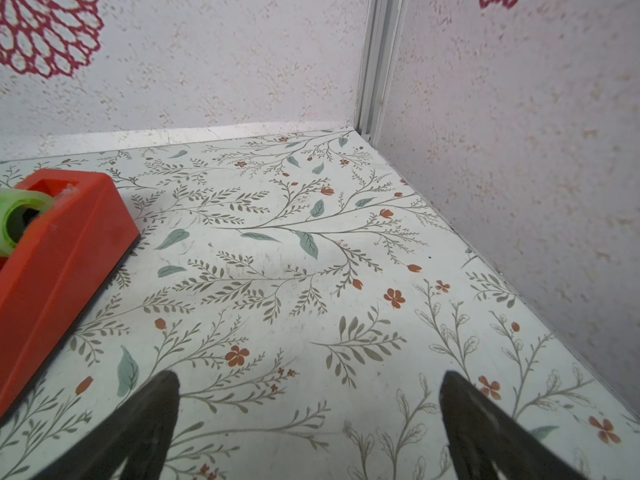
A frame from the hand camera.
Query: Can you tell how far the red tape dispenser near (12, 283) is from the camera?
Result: 14.7 cm
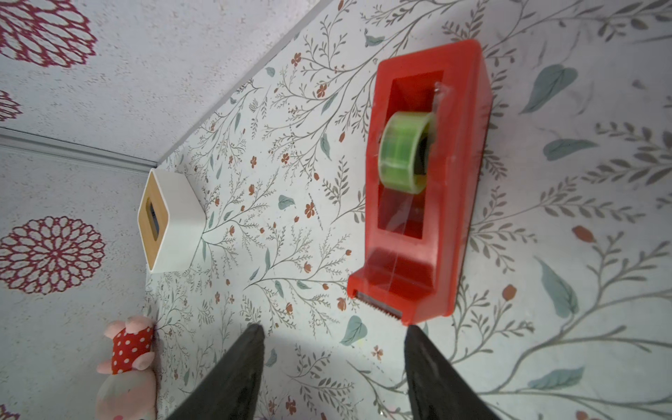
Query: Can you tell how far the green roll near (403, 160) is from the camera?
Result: 12.5 cm
